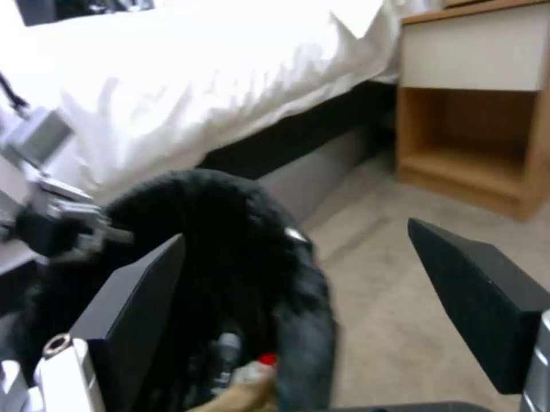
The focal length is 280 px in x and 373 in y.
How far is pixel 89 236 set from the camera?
262 mm

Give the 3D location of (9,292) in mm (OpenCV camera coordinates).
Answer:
(-497, 127, 525)

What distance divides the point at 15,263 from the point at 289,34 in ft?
2.24

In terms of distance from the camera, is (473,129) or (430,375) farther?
(473,129)

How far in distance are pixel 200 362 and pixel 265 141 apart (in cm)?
49.1

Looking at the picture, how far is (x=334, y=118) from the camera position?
0.94 meters

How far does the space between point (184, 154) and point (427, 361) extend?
1.927 feet

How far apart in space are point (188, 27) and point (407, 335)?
66.9 centimetres

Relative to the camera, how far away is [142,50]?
552 millimetres

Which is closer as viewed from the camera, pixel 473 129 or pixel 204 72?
pixel 204 72

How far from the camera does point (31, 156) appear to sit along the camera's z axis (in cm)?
22.1

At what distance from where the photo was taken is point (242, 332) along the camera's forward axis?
42.9 cm

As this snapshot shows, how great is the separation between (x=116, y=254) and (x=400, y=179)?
1021 mm

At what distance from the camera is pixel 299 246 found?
0.850 feet

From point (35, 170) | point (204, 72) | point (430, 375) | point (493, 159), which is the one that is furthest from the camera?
point (493, 159)

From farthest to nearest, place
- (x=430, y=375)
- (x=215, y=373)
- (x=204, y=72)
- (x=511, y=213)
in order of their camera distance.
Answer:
(x=511, y=213)
(x=204, y=72)
(x=430, y=375)
(x=215, y=373)

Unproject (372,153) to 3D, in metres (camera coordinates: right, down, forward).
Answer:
(0.456, -0.171, 1.316)

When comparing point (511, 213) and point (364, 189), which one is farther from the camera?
point (364, 189)

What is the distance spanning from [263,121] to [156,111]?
0.27 m

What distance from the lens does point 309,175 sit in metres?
0.96

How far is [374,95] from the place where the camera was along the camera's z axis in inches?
40.42

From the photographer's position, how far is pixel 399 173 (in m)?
1.08

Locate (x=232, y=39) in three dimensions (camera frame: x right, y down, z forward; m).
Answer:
(-0.096, -0.282, 0.648)
